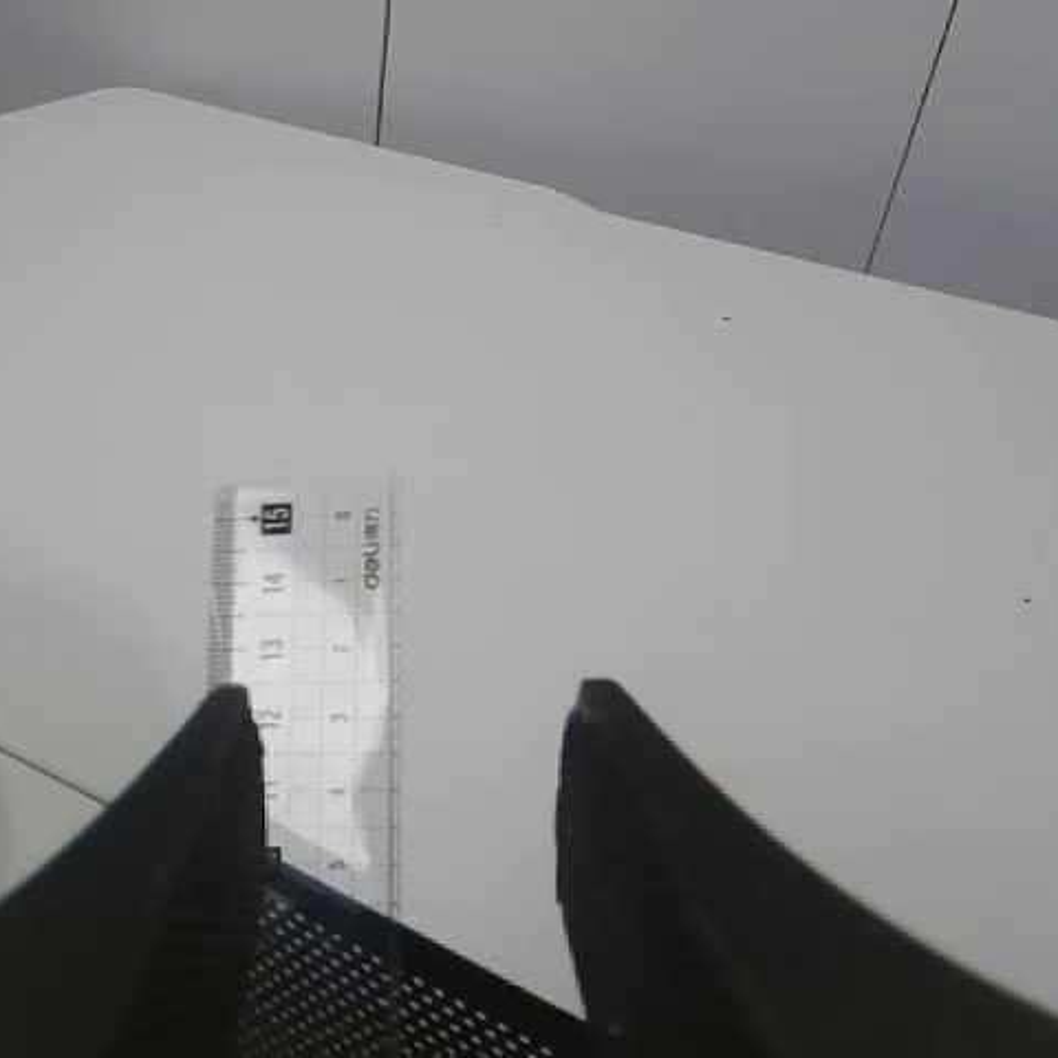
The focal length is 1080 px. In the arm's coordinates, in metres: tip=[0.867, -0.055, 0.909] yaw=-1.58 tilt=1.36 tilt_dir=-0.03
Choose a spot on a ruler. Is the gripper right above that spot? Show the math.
Ruler: at (305, 611)
Going straight down, the gripper lands at: (371, 960)
Offset right in the picture ≈ -0.013 m
Offset up in the picture ≈ 0.038 m
Picture right, in the arm's axes = (cos(yaw), sin(yaw)) = (cos(-1.58), sin(-1.58)) = (-0.009, -1.000)
Picture up, in the arm's axes = (-sin(yaw), cos(yaw)) = (1.000, -0.009)
Move = offset right · picture right + offset up · picture up = -0.013 · (-0.009, -1.000) + 0.038 · (1.000, -0.009) = (0.038, 0.013) m
Goal = tip + move = (0.867, -0.055) + (0.038, 0.013) = (0.905, -0.042) m
Distance to move = √(0.038² + 0.013²) = 0.040 m
Lined up (within 0.02 m)? 0.040 ≥ 0.02, so no
